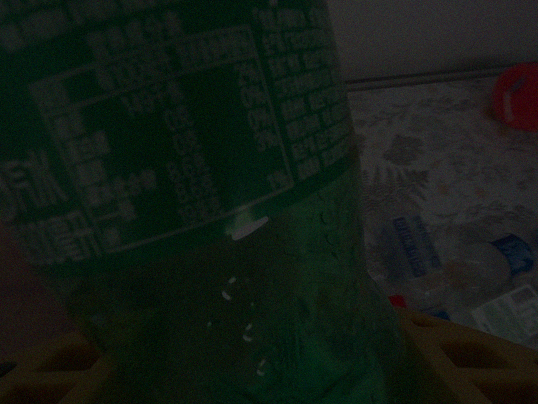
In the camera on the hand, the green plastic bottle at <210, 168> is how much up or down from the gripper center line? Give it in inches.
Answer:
2.1 up
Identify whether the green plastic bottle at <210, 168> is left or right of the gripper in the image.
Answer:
left
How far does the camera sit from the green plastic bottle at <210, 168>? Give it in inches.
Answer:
2.0
